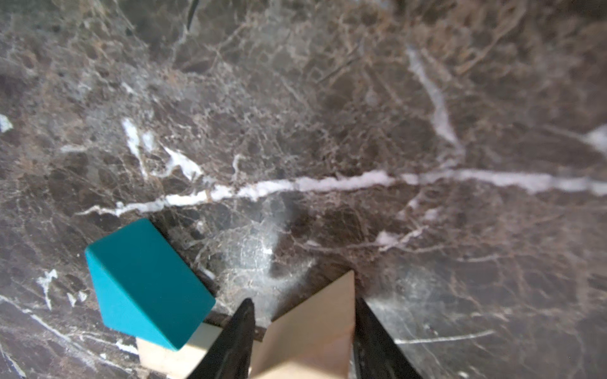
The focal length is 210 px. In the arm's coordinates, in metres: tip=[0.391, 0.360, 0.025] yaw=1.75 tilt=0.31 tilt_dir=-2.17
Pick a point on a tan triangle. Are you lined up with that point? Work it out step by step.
Tan triangle: at (315, 324)
Spot straight below the gripper: (302, 311)
Error right in the picture ≈ 0.007 m
Error up in the picture ≈ 0.001 m
Picture right, in the arm's axes = (cos(yaw), sin(yaw)) = (cos(1.75), sin(1.75)) = (-0.178, 0.984)
Picture up, in the arm's axes = (-sin(yaw), cos(yaw)) = (-0.984, -0.178)
Move = error right * picture right + error up * picture up = 0.007 * (-0.178, 0.984) + 0.001 * (-0.984, -0.178) = (-0.002, 0.007) m
Target = tip + move = (0.391, 0.360) + (-0.002, 0.007) = (0.389, 0.367) m
Length of the move = sqrt((-0.002)^2 + 0.007^2) = 0.007 m
Lined up (within 0.02 m)? 0.007 < 0.02, so yes
